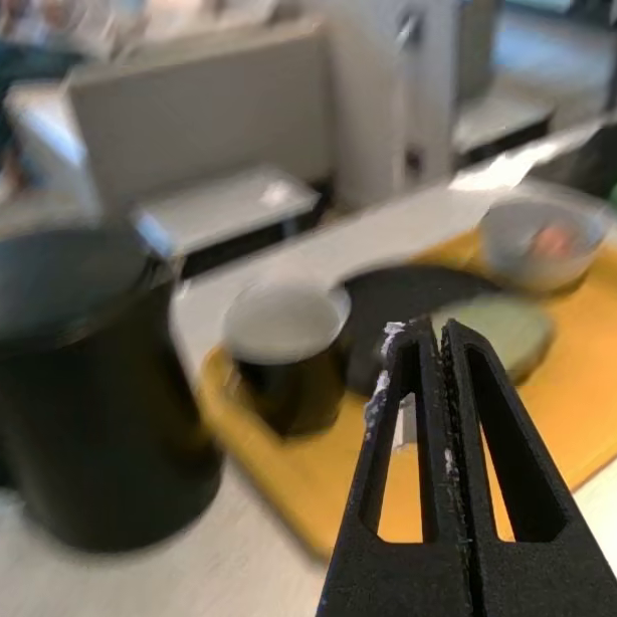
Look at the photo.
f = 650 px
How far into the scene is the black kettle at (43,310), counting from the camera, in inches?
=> 13.2 in
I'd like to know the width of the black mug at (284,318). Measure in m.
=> 0.085 m
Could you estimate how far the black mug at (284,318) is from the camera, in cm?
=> 50.6 cm
